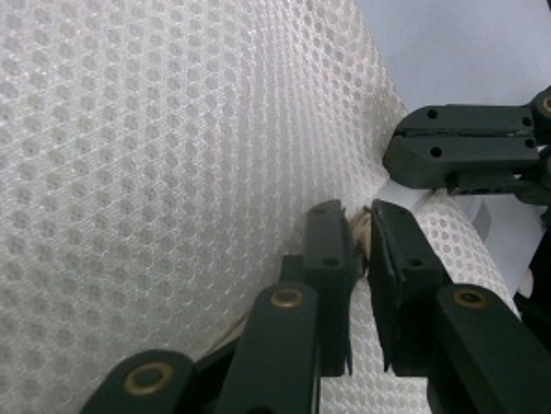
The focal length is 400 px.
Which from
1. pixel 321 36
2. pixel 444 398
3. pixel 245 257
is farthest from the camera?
pixel 321 36

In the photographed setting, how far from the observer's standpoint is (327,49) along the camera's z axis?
0.380 ft

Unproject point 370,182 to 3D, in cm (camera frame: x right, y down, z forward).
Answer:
(2.8, -0.7, 11.7)

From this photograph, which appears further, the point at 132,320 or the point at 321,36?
the point at 321,36

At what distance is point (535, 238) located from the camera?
0.626 feet

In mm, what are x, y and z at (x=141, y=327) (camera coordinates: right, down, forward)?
(-24, 22, 76)

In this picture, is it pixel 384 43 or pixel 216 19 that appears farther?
pixel 384 43

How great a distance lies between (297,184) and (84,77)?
0.154 ft

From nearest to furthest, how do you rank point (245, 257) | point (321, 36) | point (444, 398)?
point (444, 398), point (245, 257), point (321, 36)

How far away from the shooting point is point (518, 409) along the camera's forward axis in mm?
43

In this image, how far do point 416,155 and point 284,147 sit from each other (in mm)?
38

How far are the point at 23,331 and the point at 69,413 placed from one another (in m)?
0.01

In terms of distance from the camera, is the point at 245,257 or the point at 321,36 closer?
the point at 245,257

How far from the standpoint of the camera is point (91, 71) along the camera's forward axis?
0.08 meters

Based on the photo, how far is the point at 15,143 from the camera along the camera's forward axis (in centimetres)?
7.1

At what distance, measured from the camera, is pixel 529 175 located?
110mm

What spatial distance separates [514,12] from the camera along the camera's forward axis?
211 mm

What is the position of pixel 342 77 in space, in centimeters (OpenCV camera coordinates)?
(2.0, -3.8, 11.7)

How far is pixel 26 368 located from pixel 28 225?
0.075 ft

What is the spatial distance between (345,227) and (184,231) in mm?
35

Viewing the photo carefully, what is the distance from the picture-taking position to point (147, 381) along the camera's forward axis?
0.179 feet

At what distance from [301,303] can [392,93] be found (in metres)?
0.09

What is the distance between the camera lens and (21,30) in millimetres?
74
